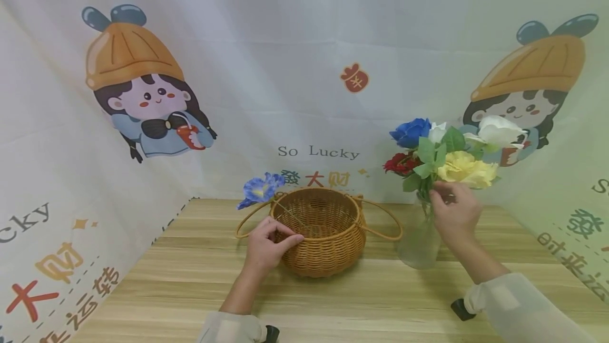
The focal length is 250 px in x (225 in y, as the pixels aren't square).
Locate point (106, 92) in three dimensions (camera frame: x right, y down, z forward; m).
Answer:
(-0.429, -0.180, 0.513)

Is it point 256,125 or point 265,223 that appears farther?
point 256,125

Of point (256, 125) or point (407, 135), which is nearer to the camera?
point (407, 135)

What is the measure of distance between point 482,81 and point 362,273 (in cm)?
51.3

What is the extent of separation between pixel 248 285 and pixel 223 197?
459 millimetres

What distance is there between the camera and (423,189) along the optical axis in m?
0.491

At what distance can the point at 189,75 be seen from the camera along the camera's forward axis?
55.2 centimetres

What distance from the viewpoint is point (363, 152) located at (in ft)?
2.068

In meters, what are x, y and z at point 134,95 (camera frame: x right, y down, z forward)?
(-0.393, -0.185, 0.543)

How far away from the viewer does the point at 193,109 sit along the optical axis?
61.7 centimetres

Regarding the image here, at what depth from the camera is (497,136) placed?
1.446 ft

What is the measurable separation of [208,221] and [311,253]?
1.281 ft

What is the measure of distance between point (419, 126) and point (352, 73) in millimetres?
182

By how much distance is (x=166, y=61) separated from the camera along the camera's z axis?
544 millimetres

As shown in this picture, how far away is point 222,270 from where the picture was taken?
1.875 ft

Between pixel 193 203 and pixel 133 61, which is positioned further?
pixel 193 203

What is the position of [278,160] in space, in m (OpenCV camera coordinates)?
(-0.092, -0.032, 0.674)

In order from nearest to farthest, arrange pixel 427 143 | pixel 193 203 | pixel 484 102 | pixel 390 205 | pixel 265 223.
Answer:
pixel 427 143, pixel 265 223, pixel 484 102, pixel 390 205, pixel 193 203

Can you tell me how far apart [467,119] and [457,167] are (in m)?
0.176

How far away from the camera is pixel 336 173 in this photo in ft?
2.295

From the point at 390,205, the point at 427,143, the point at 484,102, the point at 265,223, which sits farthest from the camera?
the point at 390,205

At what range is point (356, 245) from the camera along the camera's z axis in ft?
1.656

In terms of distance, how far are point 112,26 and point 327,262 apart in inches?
25.64
